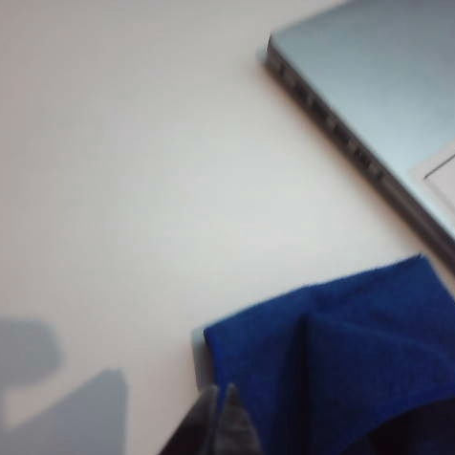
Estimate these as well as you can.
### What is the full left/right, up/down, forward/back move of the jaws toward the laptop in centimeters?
Right by 12.6 centimeters; up by 1.7 centimeters; forward by 24.2 centimeters.

